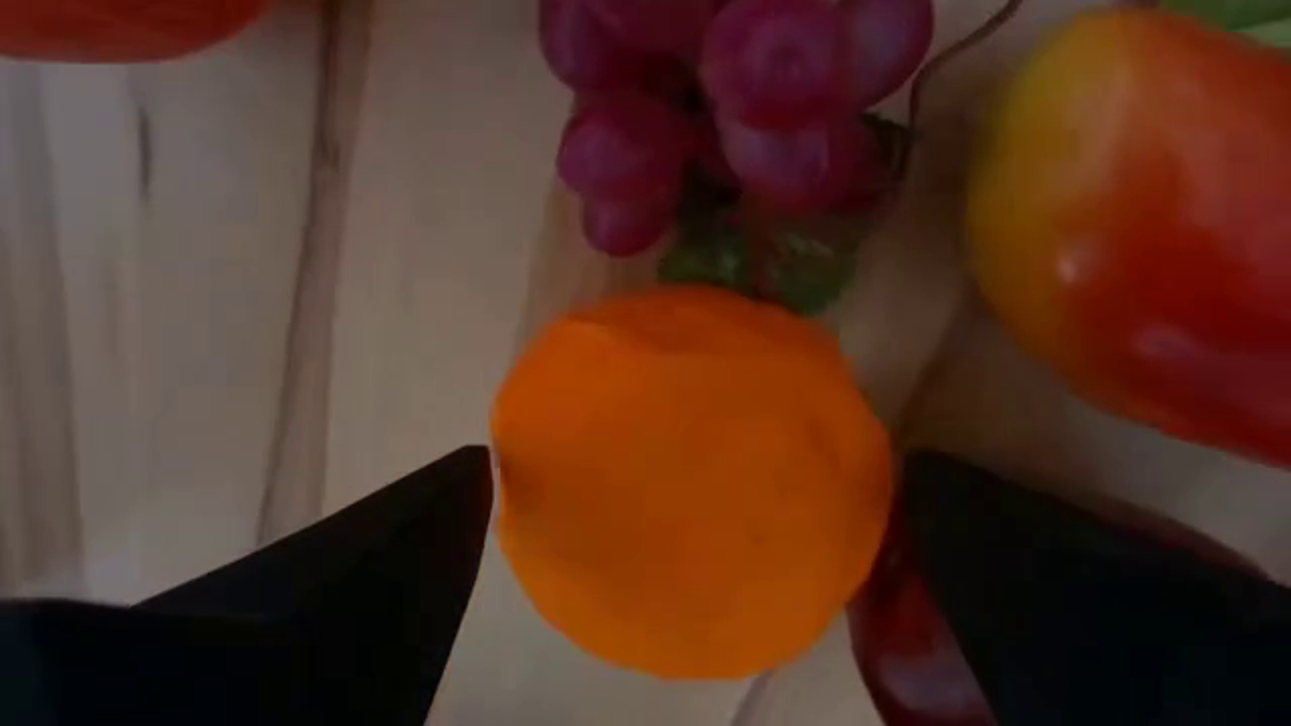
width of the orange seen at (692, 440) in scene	0.06m.
